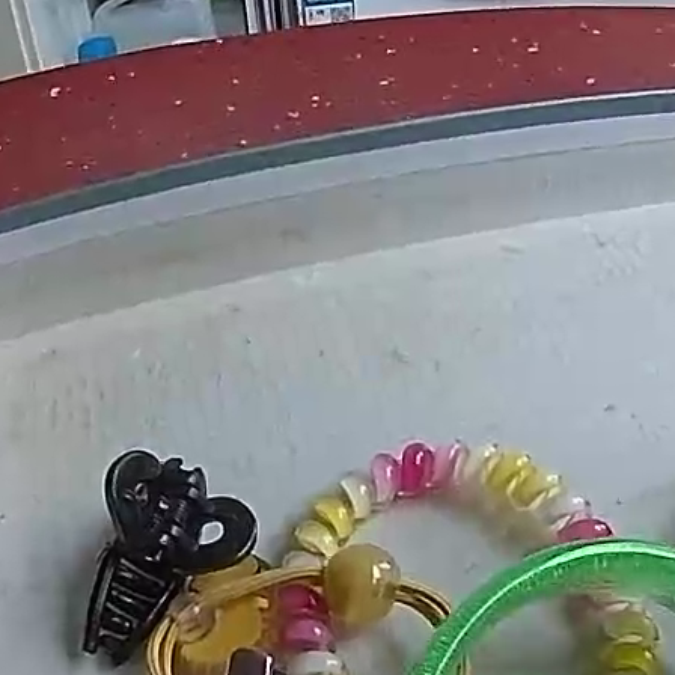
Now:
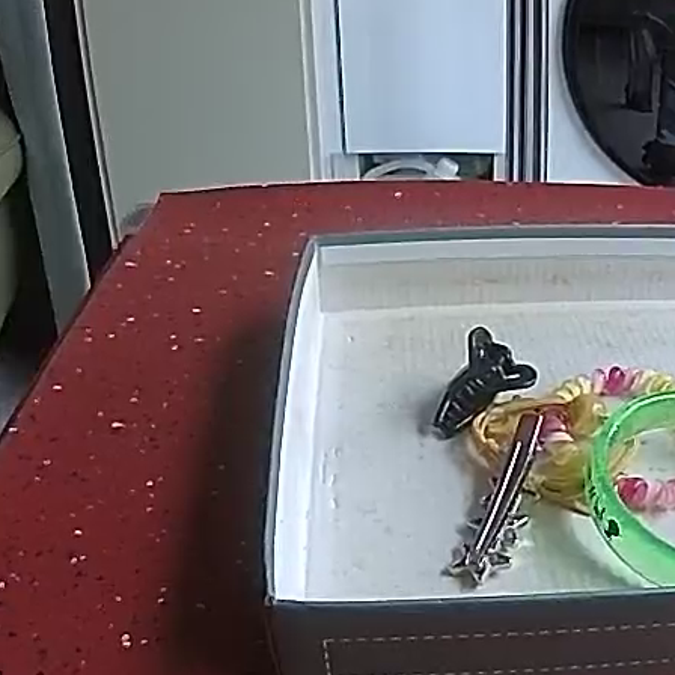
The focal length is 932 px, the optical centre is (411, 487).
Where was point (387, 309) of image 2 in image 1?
[12, 342]
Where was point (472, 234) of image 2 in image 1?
[126, 189]
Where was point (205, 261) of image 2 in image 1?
out of view
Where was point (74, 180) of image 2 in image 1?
out of view
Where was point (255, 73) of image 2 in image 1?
out of view
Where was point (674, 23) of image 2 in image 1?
out of view
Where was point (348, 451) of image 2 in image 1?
out of view
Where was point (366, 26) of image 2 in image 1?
out of view
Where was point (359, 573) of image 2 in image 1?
out of view
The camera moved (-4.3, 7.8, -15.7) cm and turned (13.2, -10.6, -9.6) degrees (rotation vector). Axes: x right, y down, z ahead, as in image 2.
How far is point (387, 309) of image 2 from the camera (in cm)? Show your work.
In image 1: (12, 342)
Lens distortion: too large to triangulate
Depth by eye ~ 38.7 cm
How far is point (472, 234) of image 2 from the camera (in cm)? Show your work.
In image 1: (126, 189)
Lens distortion: too large to triangulate
Depth by eye ~ 37.3 cm
